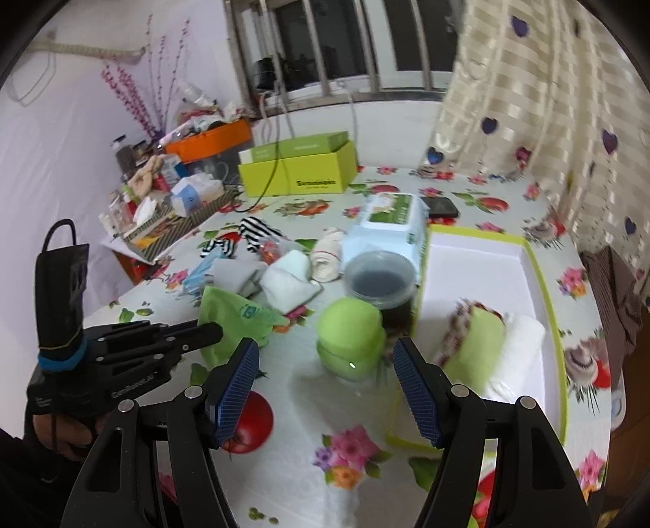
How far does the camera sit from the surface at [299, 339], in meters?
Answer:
About 0.259 meters.
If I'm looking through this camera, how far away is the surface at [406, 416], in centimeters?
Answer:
About 17.3 centimeters.
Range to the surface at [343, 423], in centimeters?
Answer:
About 18.3 centimeters.
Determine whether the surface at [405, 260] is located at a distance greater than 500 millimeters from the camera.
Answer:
No.
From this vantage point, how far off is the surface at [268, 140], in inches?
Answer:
About 28.2 inches.
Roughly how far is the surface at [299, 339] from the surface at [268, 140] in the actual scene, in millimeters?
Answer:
About 704 millimeters.
